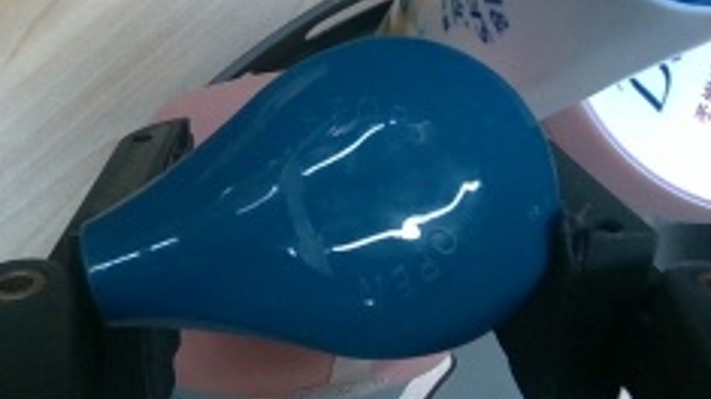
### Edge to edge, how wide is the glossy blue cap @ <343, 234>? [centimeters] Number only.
4.5

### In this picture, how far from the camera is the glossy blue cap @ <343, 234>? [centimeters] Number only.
7.1

